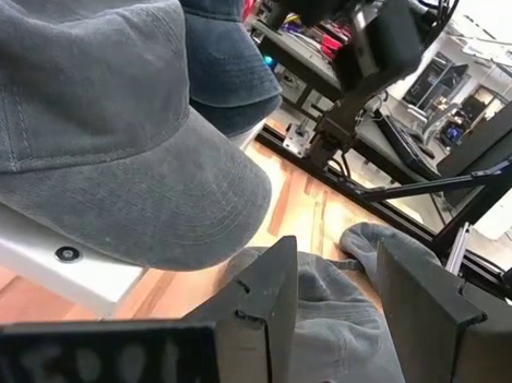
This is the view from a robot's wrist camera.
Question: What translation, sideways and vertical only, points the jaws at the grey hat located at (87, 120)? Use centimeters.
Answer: left 10.2, up 3.3

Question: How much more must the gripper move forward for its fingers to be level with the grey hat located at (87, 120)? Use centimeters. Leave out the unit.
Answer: 4.9

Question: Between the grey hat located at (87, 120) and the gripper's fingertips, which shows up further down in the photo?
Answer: the gripper's fingertips

